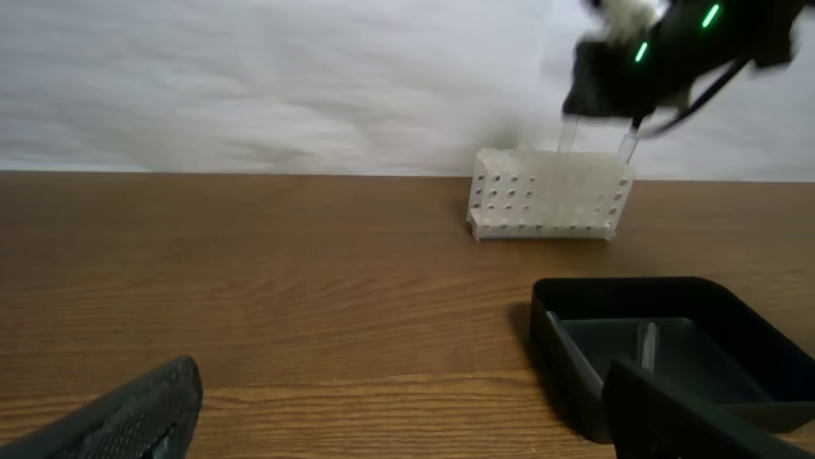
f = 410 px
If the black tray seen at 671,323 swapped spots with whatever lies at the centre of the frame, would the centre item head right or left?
Right
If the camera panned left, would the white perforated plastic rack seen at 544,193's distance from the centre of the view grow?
Yes
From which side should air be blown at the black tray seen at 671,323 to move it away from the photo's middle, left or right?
Left
